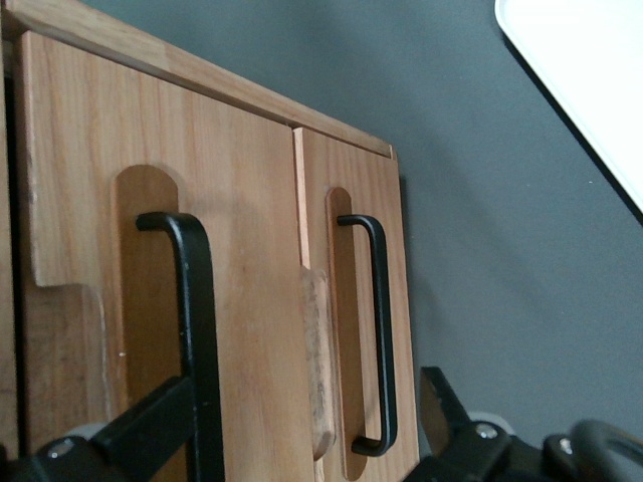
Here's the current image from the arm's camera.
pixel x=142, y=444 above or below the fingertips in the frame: below
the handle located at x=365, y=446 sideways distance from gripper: right: 3.6 centimetres
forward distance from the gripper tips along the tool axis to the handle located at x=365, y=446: 10.0 centimetres
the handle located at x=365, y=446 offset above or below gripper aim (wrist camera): down: 10.2 centimetres
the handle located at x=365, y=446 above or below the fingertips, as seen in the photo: below
